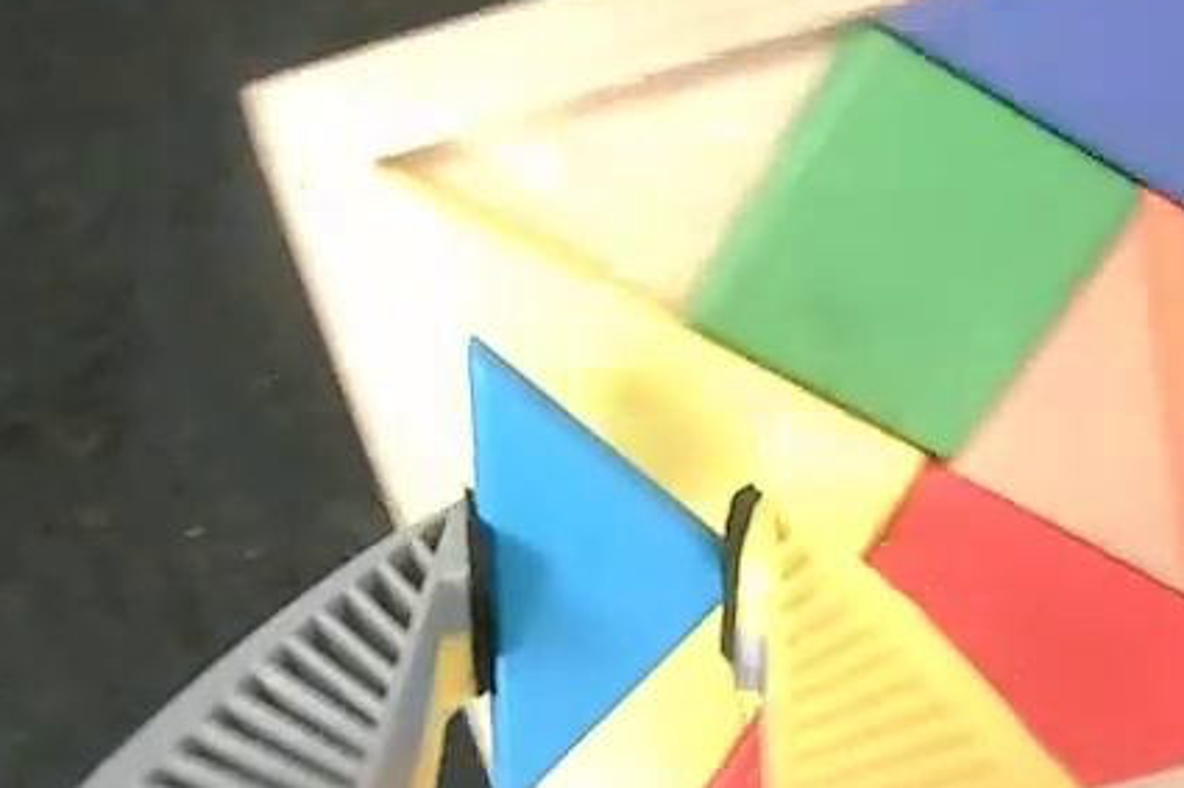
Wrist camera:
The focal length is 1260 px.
I need the width of the green square. Give it in centimetres. Reply in plain English.
3.5 cm wide.
